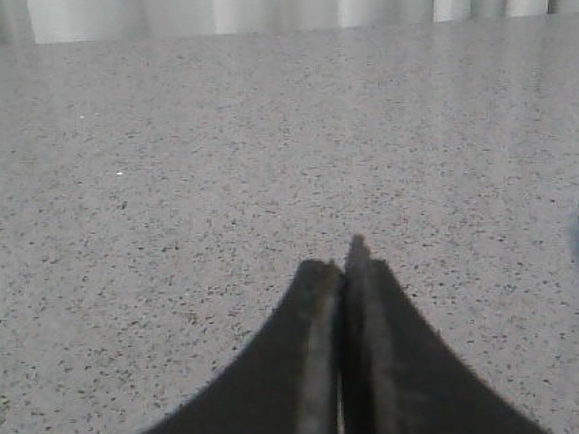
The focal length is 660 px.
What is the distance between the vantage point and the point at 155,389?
0.308 meters

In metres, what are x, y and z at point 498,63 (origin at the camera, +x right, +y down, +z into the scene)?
(0.196, -0.144, 0.606)

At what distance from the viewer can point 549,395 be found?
0.290 m

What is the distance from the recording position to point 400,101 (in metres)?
0.545

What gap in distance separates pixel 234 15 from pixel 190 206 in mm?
334

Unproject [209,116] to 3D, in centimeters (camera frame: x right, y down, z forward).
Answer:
(-6.4, -8.1, 53.7)

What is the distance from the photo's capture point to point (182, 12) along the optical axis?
701 millimetres

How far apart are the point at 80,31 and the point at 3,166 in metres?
0.257

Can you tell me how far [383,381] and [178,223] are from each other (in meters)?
0.342

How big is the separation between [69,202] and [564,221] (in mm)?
309

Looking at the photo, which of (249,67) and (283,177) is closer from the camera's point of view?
(283,177)

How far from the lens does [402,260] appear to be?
371mm

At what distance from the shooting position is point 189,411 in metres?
0.074

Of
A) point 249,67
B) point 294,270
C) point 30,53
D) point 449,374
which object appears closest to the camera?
point 449,374

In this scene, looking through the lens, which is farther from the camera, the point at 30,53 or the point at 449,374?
the point at 30,53

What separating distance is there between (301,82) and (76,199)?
9.08 inches

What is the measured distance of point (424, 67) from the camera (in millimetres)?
604

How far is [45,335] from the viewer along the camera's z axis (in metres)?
0.342

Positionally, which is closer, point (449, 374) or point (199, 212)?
point (449, 374)

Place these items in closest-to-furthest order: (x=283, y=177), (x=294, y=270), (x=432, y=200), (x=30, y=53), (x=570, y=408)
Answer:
(x=570, y=408)
(x=294, y=270)
(x=432, y=200)
(x=283, y=177)
(x=30, y=53)

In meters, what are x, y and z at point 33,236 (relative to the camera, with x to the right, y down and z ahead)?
(-0.150, 0.010, 0.412)

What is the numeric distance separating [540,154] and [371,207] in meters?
0.140

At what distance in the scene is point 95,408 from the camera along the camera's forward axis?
11.91 inches
